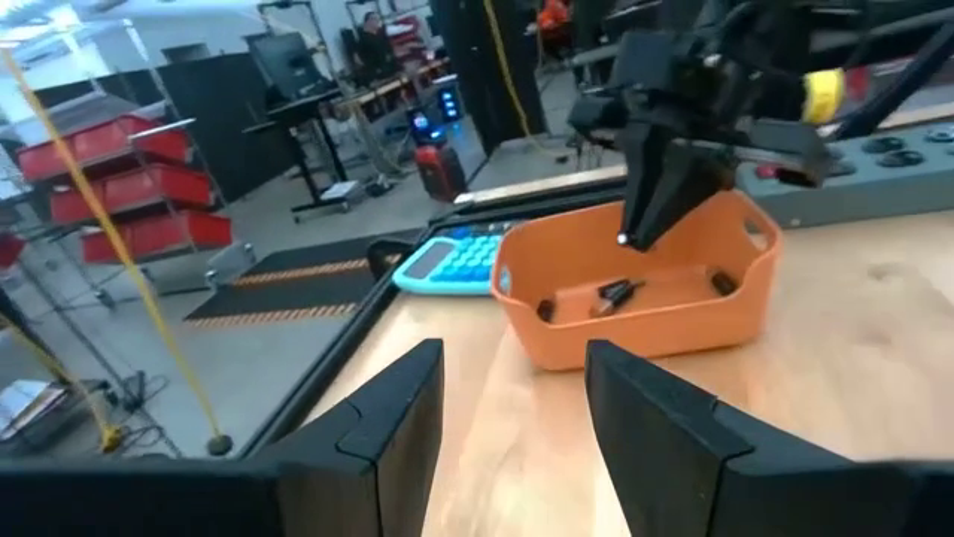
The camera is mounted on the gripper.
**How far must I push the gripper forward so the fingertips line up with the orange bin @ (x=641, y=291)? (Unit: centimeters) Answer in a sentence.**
Depth-wise, along the approach, the orange bin @ (x=641, y=291) lies in front of the fingers by 31.3 centimeters.

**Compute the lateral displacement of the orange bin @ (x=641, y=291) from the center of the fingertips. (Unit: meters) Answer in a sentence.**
The lateral move that lines the hand up with the orange bin @ (x=641, y=291) is 0.136 meters to the right.

